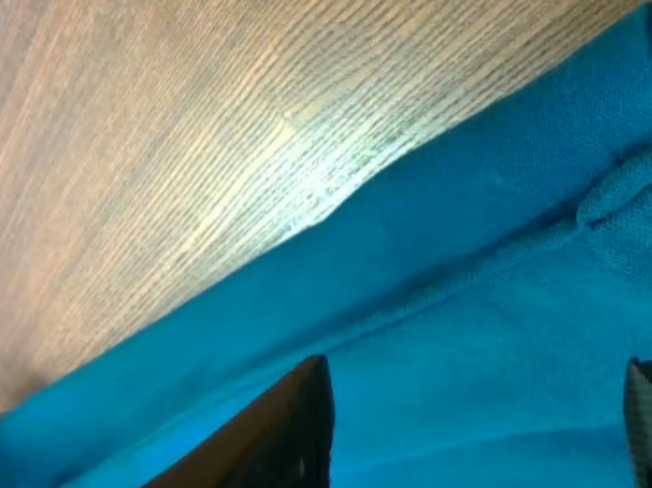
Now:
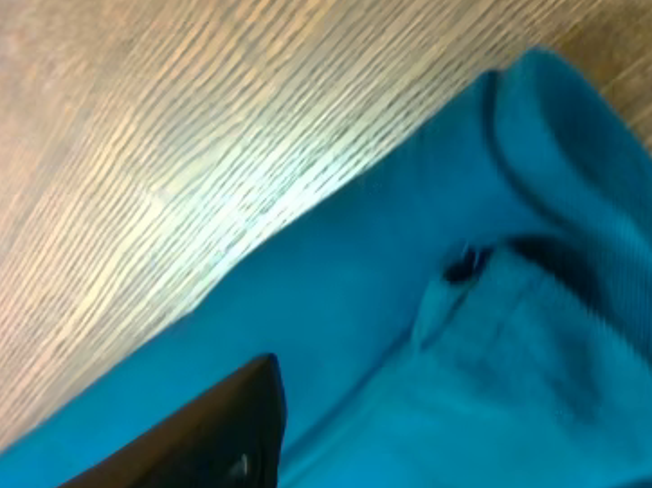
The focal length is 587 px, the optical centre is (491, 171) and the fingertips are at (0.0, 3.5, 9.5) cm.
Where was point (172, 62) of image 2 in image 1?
out of view
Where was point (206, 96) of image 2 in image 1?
[348, 29]
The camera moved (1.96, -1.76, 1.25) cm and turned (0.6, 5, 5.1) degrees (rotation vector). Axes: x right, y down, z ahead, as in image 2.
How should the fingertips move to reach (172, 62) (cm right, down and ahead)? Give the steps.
In image 1: out of view, so can't triangulate
Depth ≈ 18.6 cm
Right of the camera = (x - centre x) · depth / focal length = (172 - 491) · 18.6 / 587 = -10.1 cm
Down from the camera = (y - centre y) · depth / focal length = (62 - 171) · 18.6 / 587 = -3.5 cm
Offset = (right, down, depth) - fingertips = (-10.1, -3.5, 18.6) - (0.0, 3.5, 9.5) = (-10.1, -7.0, 9.1) cm
Would closing now pinch that exact spot? no
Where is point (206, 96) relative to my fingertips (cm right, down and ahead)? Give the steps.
In image 1: (348, 29)
Lens distortion: small
Without the rotation = (348, 29) rotated by (-0.6, -5, -5.1) degrees = (281, 48)
Disparity in x = 281 - 206 = 75 px
Pixels from centre = 281 - 491 = -210 px
Depth = (focal length · move right - pixels from centre · move ahead) / disparity = (587 · 1.96 - (-210) · 1.25) / 75 = (1150.52 - (-262.5)) / 75 = 1413.02 / 75 = 18.8 cm
Right of the camera = (x - centre x) · depth / focal length = (206 - 491) · 18.8 / 587 = -9.1 cm
Down from the camera = (y - centre y) · depth / focal length = (96 - 171) · 18.8 / 587 = -2.4 cm
Offset = (right, down, depth) - fingertips = (-9.1, -2.4, 18.8) - (0.0, 3.5, 9.5) = (-9.1, -5.9, 9.3) cm
Would closing now pinch that exact spot? no
